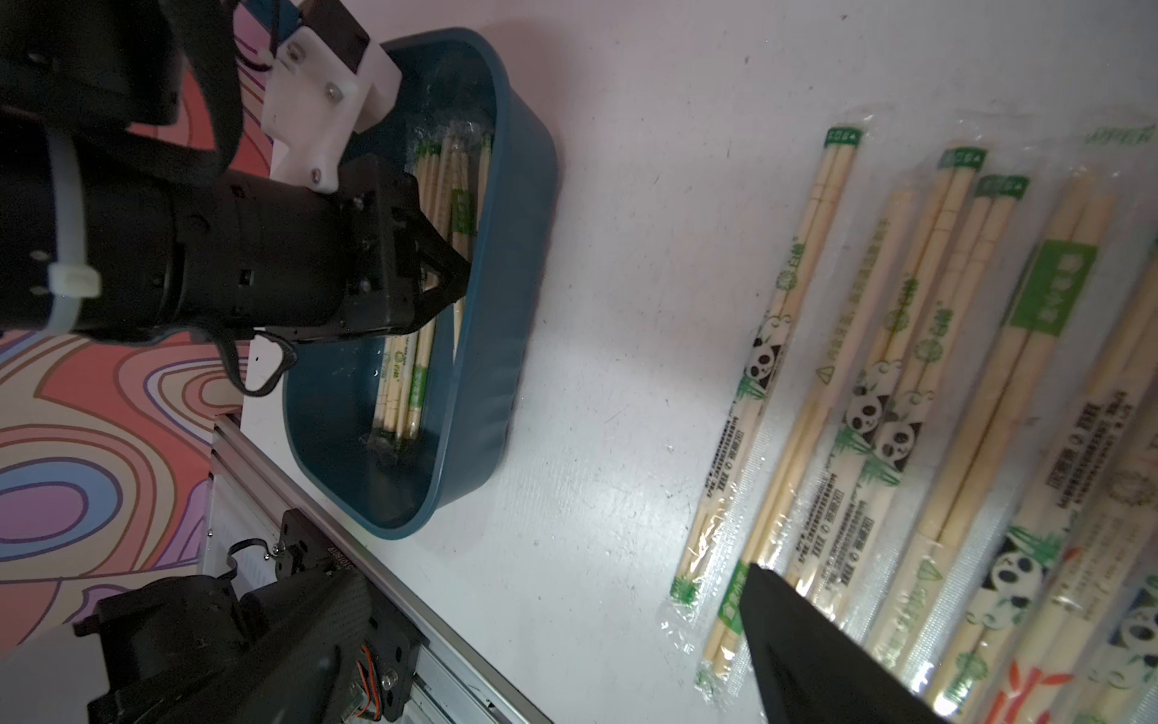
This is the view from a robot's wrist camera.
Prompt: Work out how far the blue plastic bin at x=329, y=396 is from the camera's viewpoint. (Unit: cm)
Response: The blue plastic bin at x=329, y=396 sits about 30 centimeters away.

